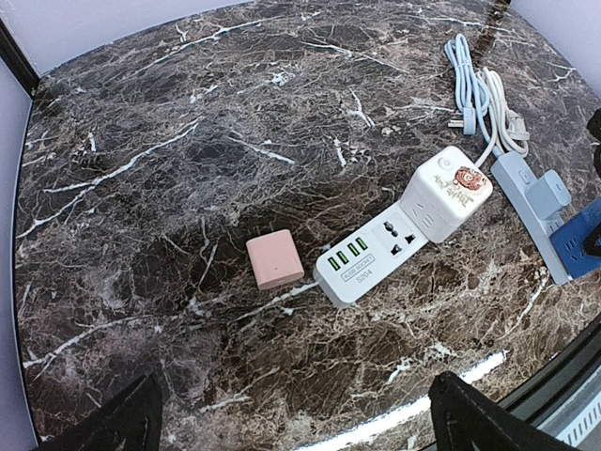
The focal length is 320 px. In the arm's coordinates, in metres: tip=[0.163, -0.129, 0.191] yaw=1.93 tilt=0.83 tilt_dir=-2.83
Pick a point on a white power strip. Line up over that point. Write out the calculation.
White power strip: pixel (355, 265)
Where the gripper would land: (290, 373)
Gap right in the picture ≈ 0.057 m
Gap up in the picture ≈ 0.091 m
Picture right, in the arm's axes = (cos(yaw), sin(yaw)) = (cos(1.93), sin(1.93)) = (-0.352, 0.936)
Picture up, in the arm's axes = (-sin(yaw), cos(yaw)) = (-0.936, -0.352)
Move = gap right × picture right + gap up × picture up = 0.057 × (-0.352, 0.936) + 0.091 × (-0.936, -0.352) = (-0.105, 0.021) m
Goal = tip + move = (0.163, -0.129) + (-0.105, 0.021) = (0.058, -0.108) m
Distance to move = √((-0.105)² + 0.021²) = 0.107 m
Lined up to begin with (within 0.02 m)? 0.107 ≥ 0.02, so no
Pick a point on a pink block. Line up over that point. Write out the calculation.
Pink block: pixel (274, 256)
Where the gripper would land: (290, 373)
Gap right in the picture ≈ -0.013 m
Gap up in the picture ≈ 0.101 m
Picture right, in the arm's axes = (cos(yaw), sin(yaw)) = (cos(1.93), sin(1.93)) = (-0.352, 0.936)
Picture up, in the arm's axes = (-sin(yaw), cos(yaw)) = (-0.936, -0.352)
Move = gap right × picture right + gap up × picture up = -0.013 × (-0.352, 0.936) + 0.101 × (-0.936, -0.352) = (-0.090, -0.048) m
Goal = tip + move = (0.163, -0.129) + (-0.090, -0.048) = (0.073, -0.177) m
Distance to move = √((-0.090)² + (-0.048)²) = 0.102 m
Lined up to begin with (within 0.02 m)? 0.102 ≥ 0.02, so no
